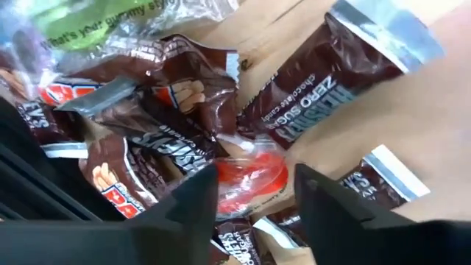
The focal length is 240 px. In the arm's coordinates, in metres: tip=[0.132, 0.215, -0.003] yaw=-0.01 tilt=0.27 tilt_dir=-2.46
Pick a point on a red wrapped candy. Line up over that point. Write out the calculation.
Red wrapped candy: pixel (250, 177)
Where the gripper would land: (259, 175)
Gap right in the image ~ -0.003 m
Gap up in the image ~ 0.003 m
Image right, in the arm's axes = (cos(yaw), sin(yaw)) = (cos(-0.01), sin(-0.01)) = (1.000, -0.010)
Image up, in the arm's axes = (-sin(yaw), cos(yaw)) = (0.010, 1.000)
Move = gap right * image right + gap up * image up = -0.003 * (1.000, -0.010) + 0.003 * (0.010, 1.000) = (-0.003, 0.003) m
Goal = tip + move = (0.132, 0.215) + (-0.003, 0.003) = (0.129, 0.218) m
Length of the move = sqrt((-0.003)**2 + 0.003**2) = 0.004 m
Already lined up (within 0.02 m)? 0.004 < 0.02, so yes
